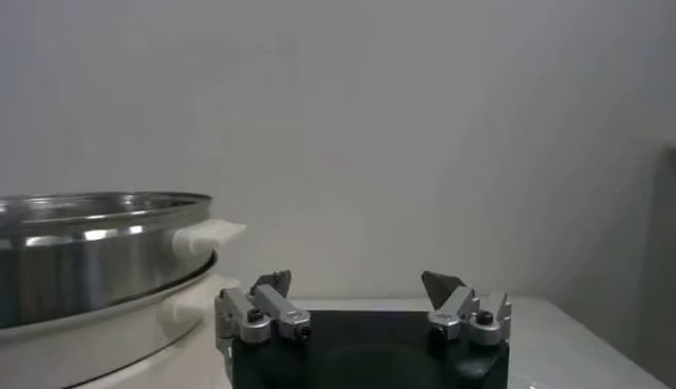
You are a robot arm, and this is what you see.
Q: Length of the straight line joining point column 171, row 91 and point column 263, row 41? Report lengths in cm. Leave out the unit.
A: 17.8
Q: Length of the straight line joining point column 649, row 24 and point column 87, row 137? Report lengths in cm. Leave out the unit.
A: 95.9
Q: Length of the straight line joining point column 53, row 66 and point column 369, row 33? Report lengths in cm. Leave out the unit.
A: 53.2
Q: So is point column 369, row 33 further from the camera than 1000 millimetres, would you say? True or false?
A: false
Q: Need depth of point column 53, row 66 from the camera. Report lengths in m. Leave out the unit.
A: 0.575
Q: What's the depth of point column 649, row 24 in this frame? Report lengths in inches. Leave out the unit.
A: 22.1
